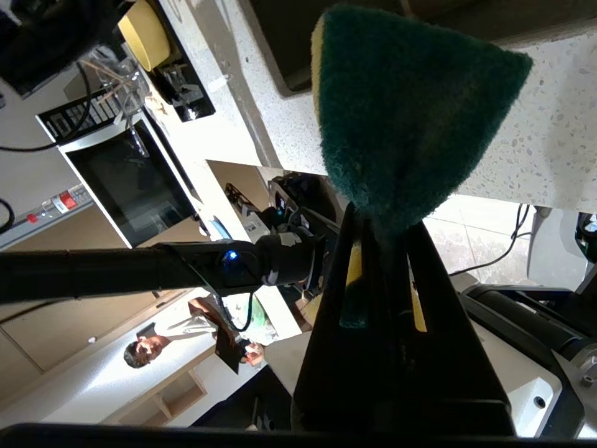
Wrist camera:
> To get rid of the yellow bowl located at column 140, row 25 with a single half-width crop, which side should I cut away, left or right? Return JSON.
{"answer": "left"}
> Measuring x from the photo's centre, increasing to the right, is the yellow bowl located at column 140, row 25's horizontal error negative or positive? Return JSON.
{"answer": "negative"}
